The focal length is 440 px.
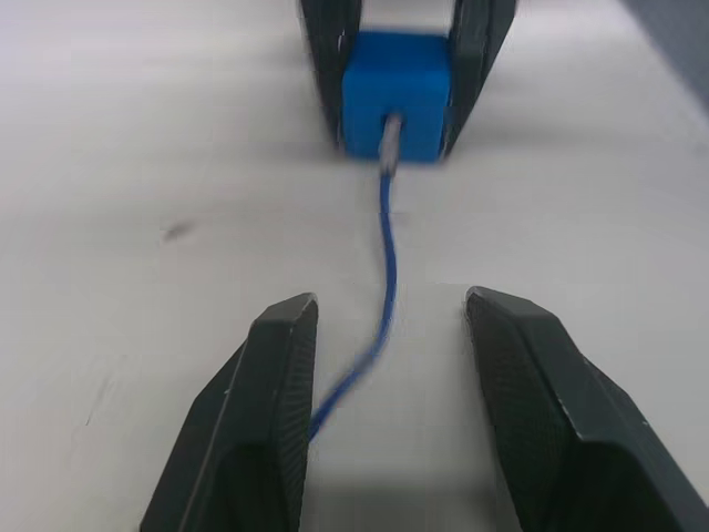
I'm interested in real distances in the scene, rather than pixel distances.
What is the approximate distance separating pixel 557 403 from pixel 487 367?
0.077 feet

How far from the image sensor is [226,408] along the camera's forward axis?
0.062 m

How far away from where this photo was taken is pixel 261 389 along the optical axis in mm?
64

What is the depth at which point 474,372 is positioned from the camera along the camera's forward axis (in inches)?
3.54

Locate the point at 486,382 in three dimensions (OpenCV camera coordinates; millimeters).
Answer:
(25, 22, 83)

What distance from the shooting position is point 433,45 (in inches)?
4.76

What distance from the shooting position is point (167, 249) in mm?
114

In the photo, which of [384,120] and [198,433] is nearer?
[198,433]

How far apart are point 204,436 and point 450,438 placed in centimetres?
4.9

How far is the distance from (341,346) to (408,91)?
0.069m

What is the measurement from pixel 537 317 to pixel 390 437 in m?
0.038

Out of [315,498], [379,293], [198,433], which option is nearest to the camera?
[198,433]

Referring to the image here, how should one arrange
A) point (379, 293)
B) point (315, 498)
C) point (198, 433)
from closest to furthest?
point (198, 433)
point (315, 498)
point (379, 293)

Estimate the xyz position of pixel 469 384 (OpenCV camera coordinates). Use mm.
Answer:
(23, 24, 89)

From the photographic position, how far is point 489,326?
83 mm

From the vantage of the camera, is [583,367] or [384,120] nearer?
[583,367]

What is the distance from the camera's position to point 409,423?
0.295ft

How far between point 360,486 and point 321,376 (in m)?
0.024

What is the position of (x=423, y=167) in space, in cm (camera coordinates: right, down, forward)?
(2.1, -3.0, 13.2)

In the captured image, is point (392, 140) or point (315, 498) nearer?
point (315, 498)

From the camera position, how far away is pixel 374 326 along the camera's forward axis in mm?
105

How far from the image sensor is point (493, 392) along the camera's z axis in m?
0.080
